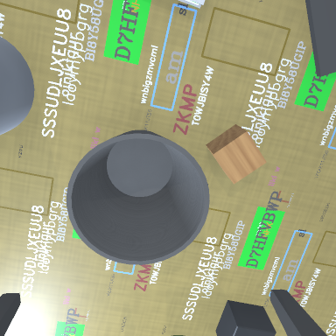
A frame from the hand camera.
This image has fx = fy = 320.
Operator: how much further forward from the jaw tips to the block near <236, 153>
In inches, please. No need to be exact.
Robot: 6in
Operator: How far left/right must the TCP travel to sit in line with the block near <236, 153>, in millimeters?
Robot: 68mm right
